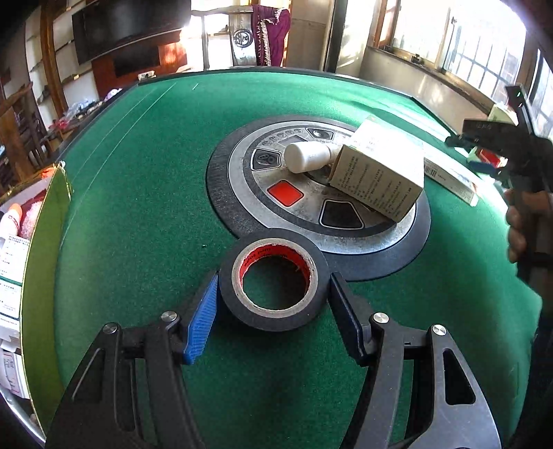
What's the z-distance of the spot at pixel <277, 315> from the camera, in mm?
Estimated at 97 mm.
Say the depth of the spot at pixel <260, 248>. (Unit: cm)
Around 12.3 cm.
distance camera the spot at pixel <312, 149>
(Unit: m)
That's 0.161 m.
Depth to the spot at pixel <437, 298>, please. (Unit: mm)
Depth: 119 mm.
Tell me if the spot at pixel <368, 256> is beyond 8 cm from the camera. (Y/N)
Y.
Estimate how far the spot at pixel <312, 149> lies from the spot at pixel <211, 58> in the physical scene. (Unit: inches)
Somewhere around 38.4 in.
